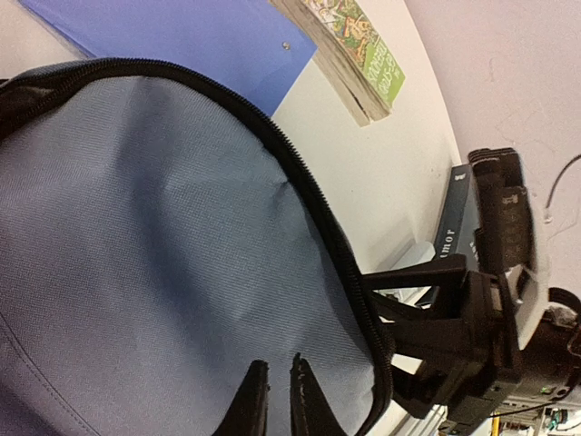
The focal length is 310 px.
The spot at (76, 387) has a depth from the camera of 0.116 m.
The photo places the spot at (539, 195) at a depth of 0.445 m.
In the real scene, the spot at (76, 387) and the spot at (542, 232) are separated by 0.227 m, point to point.
